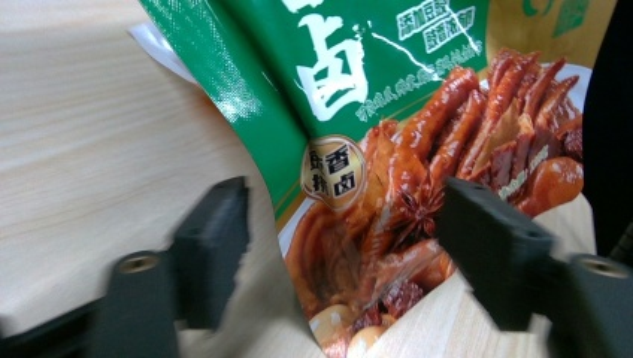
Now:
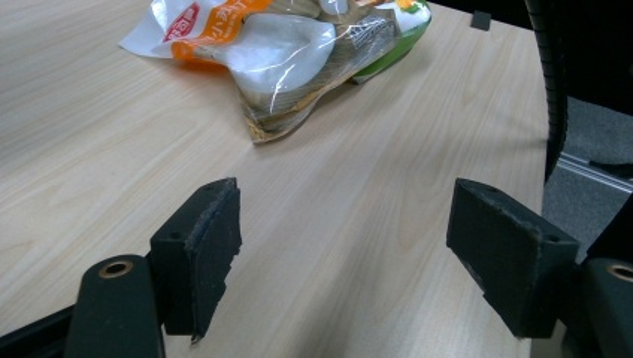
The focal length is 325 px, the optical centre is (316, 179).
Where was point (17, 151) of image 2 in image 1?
out of view
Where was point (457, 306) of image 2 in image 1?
out of view
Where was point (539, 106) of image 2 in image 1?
hidden
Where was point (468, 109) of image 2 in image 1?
hidden
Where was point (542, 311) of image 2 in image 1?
on the gripper
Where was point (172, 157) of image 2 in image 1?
hidden
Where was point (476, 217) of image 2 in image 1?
on the gripper
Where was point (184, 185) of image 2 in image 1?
hidden
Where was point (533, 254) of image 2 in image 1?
on the gripper
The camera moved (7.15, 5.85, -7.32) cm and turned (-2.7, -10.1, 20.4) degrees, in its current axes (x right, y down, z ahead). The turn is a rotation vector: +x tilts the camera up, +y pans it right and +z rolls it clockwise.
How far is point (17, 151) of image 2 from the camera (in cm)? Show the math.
Match in image 1: out of view, so can't triangulate
Depth by eye ≈ 20.2 cm
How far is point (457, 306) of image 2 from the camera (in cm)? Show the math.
Match in image 1: out of view, so can't triangulate
Depth by eye ≈ 16.1 cm
